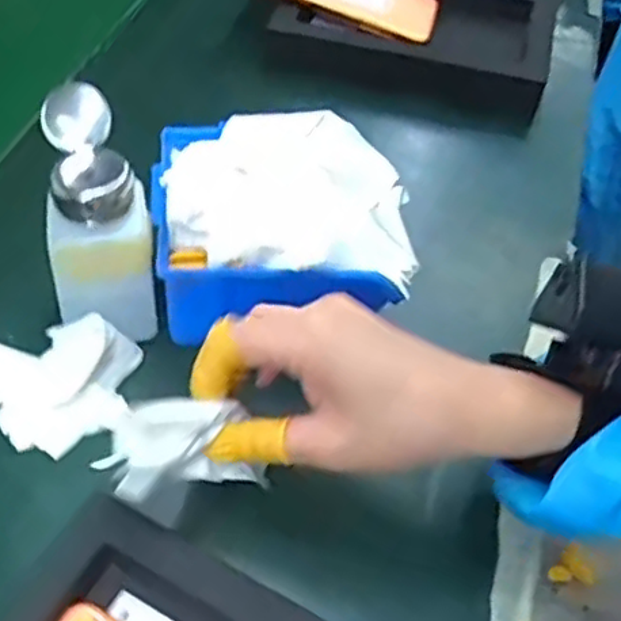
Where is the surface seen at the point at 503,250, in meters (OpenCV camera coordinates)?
(0.141, -0.044, 0.606)

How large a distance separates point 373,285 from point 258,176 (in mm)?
87

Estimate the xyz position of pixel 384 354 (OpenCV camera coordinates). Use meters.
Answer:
(0.030, 0.018, 0.338)

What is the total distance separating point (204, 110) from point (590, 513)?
1.380ft

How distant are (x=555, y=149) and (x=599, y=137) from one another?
43.0 centimetres

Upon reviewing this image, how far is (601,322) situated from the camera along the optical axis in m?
0.34

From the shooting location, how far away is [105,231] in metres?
0.39

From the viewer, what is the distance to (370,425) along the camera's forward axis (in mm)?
330

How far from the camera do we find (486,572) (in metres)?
0.38

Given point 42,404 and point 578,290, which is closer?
point 578,290

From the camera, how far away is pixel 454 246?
60.9 cm

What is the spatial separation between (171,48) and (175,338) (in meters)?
0.28

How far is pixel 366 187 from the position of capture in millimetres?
457

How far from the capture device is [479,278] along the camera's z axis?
2.002 ft

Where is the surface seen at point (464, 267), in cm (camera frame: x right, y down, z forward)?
(11.3, -3.1, 61.1)

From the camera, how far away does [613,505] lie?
1.052ft

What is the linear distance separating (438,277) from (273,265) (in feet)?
0.78

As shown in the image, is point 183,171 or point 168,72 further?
point 168,72

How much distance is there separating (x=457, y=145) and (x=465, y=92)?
3.9 centimetres

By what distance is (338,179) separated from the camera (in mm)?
450

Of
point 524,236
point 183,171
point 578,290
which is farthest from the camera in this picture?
point 524,236

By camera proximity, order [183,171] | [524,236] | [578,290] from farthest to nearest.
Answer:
[524,236] > [183,171] > [578,290]

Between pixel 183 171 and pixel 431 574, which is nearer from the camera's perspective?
pixel 431 574
